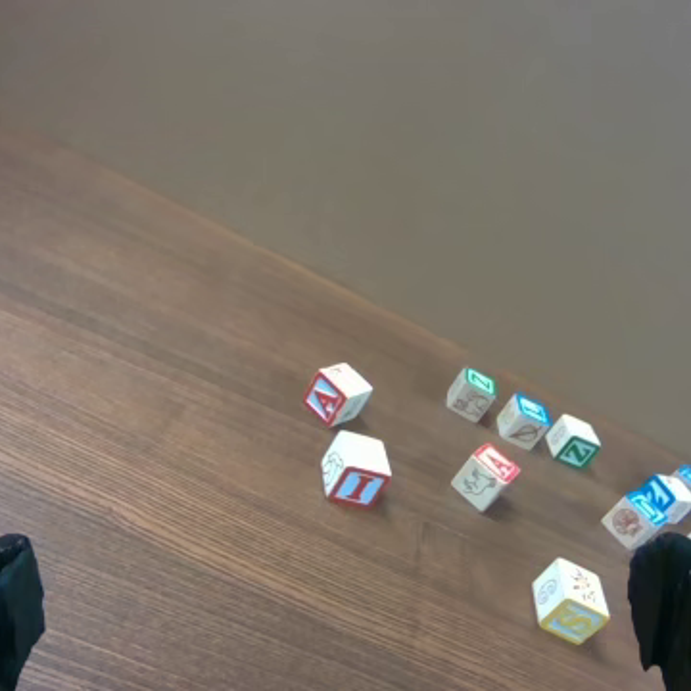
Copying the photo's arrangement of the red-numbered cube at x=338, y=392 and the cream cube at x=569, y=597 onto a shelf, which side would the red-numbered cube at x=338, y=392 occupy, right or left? left
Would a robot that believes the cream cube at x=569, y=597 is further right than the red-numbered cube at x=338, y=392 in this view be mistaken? no
